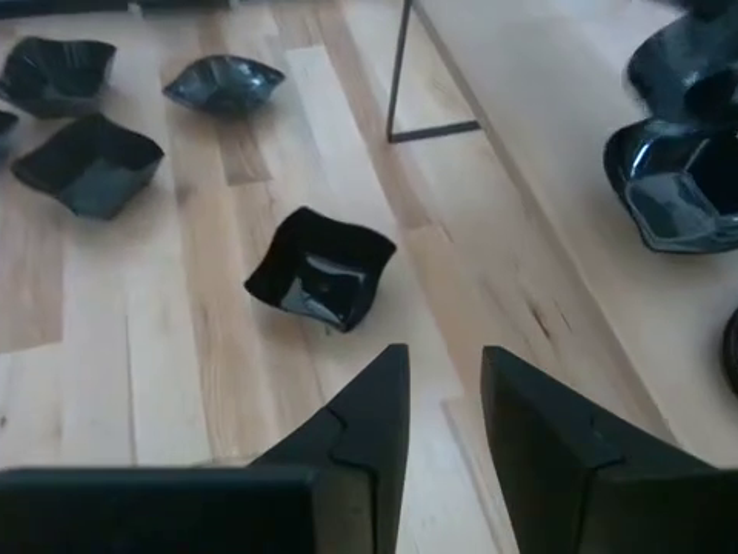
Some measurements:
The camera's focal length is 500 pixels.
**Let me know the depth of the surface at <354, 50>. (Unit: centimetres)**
55.9 cm

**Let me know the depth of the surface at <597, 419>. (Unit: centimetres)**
6.9 cm

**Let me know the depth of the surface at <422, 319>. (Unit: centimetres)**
38.4 cm

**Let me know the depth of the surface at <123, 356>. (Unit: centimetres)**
35.7 cm

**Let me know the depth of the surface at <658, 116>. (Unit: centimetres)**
23.2 cm

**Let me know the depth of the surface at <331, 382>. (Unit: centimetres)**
35.4 cm

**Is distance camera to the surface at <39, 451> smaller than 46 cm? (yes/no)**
Yes

